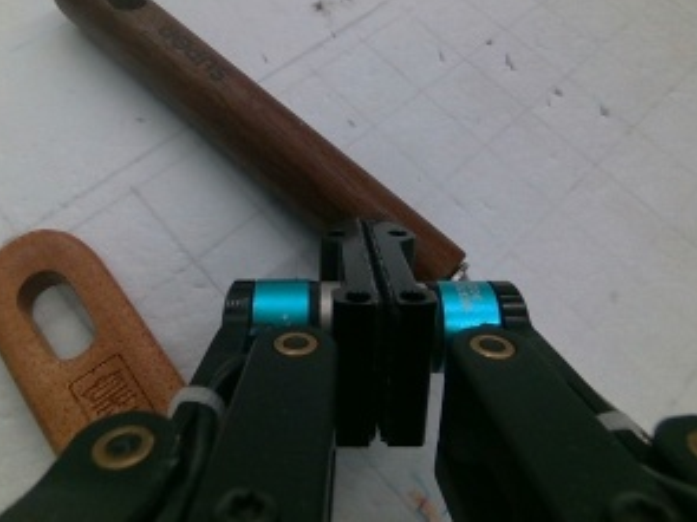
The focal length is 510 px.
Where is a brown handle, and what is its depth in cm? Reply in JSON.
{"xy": [239, 116], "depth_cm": 11.7}
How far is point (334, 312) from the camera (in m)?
0.071
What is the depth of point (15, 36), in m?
0.139
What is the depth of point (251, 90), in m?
0.120
